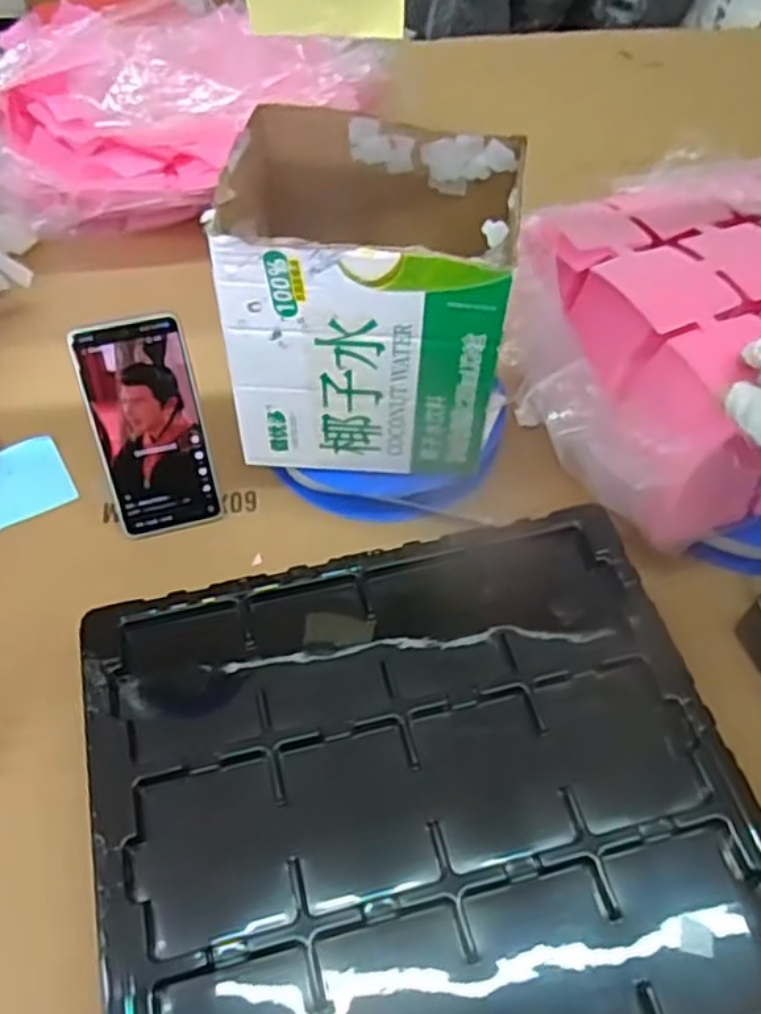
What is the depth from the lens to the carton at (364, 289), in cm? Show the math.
Opposite edges: (359, 114), (359, 471)
True size parallel to the image plane ~ 26.4 cm
Apparent size = 471 - 114 = 357 px
Focal length ~ 810 px
Depth = focal length * true size / apparent size = 810 * 26.4 / 357 = 59.9 cm
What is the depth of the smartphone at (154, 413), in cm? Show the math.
Opposite edges: (120, 322), (177, 530)
True size parallel to the image plane ~ 16.2 cm
Apparent size = sqrt((177 - 120)**2 + (530 - 322)**2) = 216 px
Depth = focal length * true size / apparent size = 810 * 16.2 / 216 = 60.8 cm
